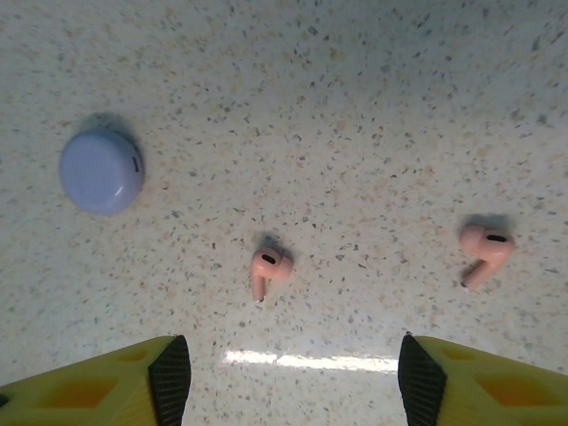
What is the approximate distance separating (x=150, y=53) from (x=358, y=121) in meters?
0.12

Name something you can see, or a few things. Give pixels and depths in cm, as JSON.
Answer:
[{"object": "closed pale purple rounded case", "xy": [101, 171], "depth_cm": 20.9}]

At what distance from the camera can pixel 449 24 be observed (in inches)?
6.66

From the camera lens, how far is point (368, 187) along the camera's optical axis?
19.0cm

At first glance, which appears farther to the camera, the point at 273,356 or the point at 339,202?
the point at 273,356

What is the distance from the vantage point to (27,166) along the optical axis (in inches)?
9.77

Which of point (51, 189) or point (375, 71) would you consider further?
point (51, 189)

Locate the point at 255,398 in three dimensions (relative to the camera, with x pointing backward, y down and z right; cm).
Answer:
(-22.6, 11.0, -1.7)

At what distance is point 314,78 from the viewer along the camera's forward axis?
189 mm

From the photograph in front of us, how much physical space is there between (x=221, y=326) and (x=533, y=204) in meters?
0.17

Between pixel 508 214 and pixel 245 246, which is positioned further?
pixel 245 246

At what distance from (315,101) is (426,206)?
0.07m

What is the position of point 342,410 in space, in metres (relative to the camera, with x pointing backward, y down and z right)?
(-0.211, 0.110, 0.033)

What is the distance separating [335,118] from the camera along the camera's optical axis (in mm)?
189

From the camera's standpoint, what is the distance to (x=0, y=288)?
27.2 centimetres

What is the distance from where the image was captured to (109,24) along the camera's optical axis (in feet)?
0.71

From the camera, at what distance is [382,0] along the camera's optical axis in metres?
0.17

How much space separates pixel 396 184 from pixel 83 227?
0.19 m
